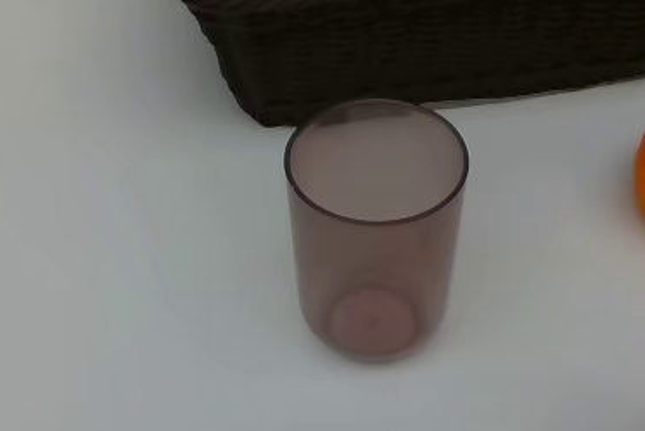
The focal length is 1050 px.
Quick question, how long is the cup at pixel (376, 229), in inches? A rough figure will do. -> 4 in
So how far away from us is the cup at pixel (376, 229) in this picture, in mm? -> 377 mm
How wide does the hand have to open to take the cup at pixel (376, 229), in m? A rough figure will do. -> 0.06 m
